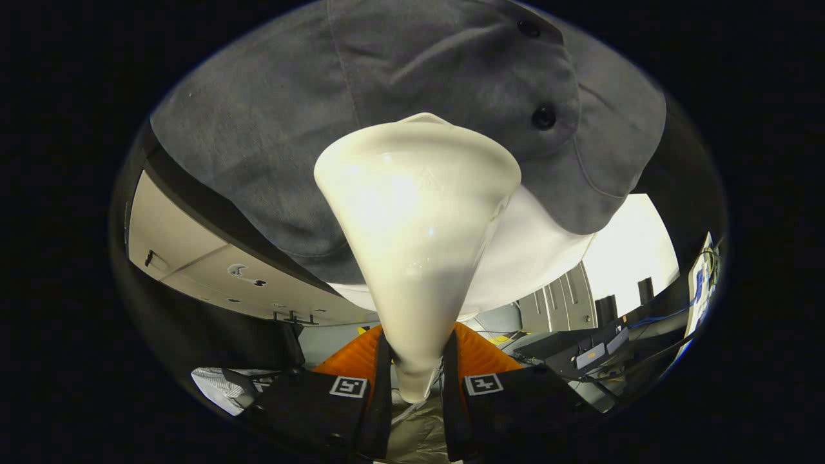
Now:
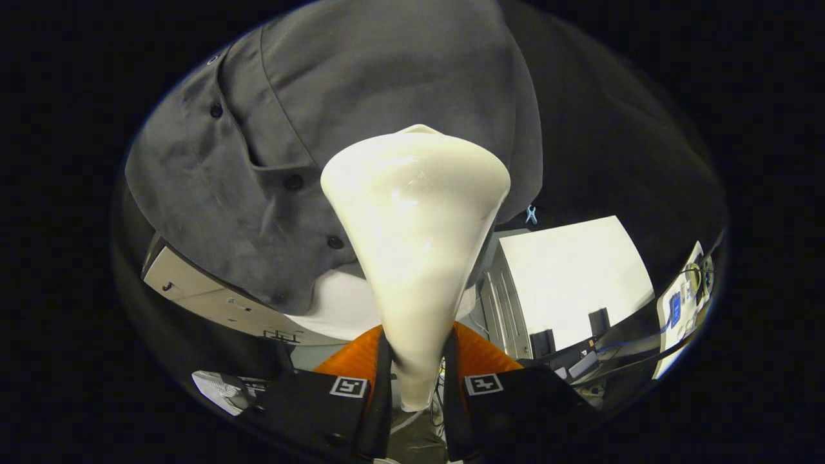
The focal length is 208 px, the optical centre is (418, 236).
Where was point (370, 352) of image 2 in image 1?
on the gripper
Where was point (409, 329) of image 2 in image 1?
moved
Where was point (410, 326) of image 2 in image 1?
moved
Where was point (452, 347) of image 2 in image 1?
on the gripper
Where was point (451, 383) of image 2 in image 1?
on the gripper
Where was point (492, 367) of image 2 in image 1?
on the gripper
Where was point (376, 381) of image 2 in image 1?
on the gripper
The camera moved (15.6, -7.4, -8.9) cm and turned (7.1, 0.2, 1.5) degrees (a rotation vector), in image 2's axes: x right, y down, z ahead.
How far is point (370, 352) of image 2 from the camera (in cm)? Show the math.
Same point in image 1: it moves with the camera, so can't triangulate
Depth by eye ~ 9.5 cm
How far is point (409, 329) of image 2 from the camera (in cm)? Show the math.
Same point in image 1: it moved, so can't triangulate
Depth by eye ~ 10.5 cm
